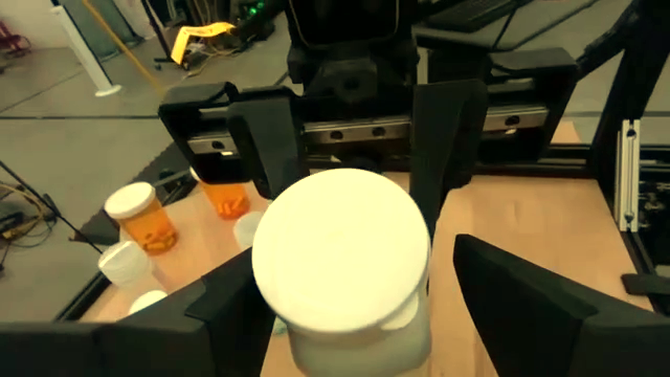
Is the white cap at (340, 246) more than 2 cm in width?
Yes.

